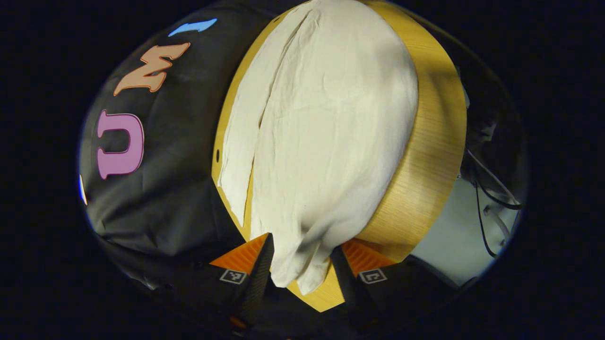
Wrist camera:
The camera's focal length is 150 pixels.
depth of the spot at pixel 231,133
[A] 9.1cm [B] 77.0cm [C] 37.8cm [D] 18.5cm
C
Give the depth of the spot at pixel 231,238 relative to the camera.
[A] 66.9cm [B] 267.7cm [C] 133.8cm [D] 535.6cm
A
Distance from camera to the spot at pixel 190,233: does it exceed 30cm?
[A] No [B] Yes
B
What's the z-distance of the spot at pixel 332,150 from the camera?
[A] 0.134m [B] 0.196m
A
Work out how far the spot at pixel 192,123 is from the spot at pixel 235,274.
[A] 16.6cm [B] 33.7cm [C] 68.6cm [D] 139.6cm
C
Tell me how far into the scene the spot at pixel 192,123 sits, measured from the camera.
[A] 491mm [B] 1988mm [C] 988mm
A
